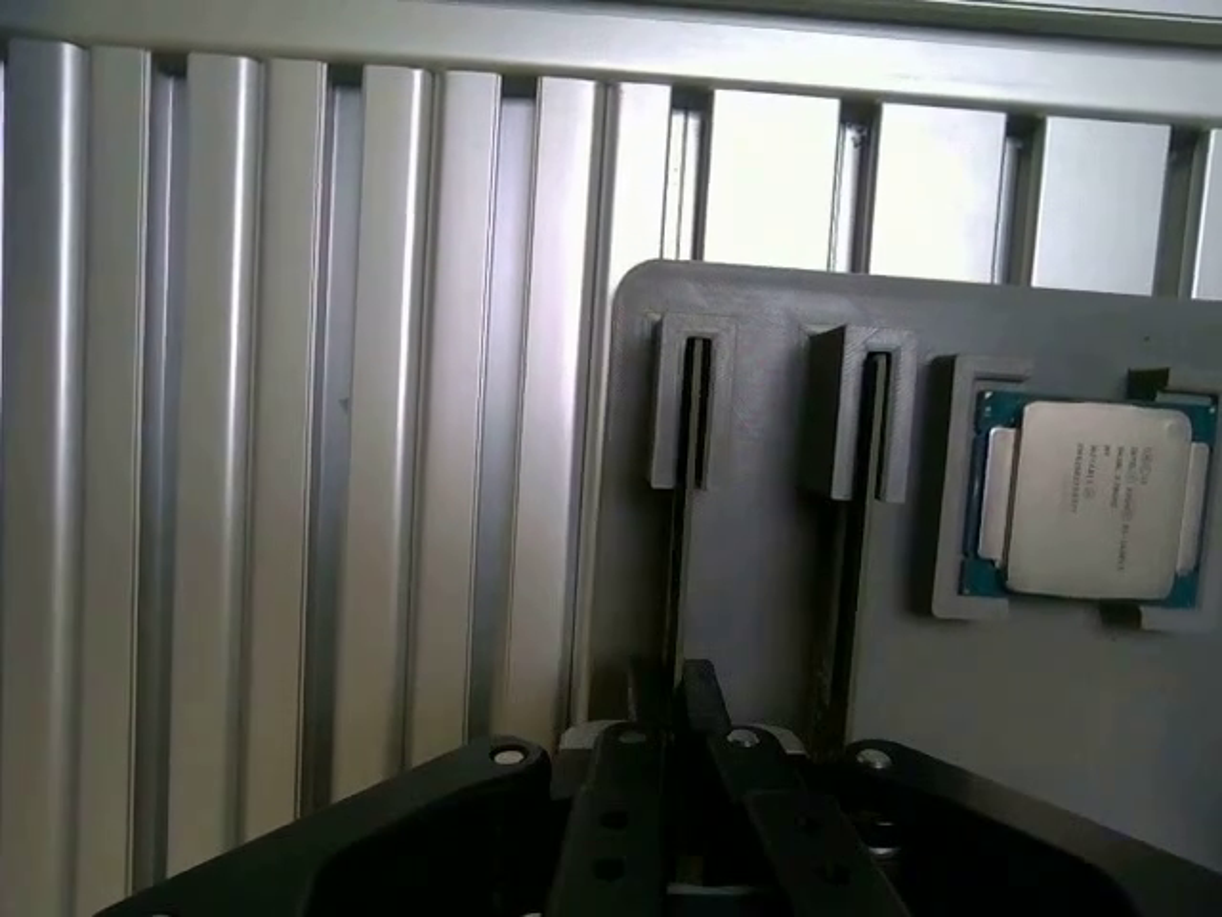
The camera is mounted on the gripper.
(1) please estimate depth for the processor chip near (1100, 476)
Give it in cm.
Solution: 15.8
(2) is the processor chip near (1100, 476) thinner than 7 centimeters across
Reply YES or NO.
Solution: YES
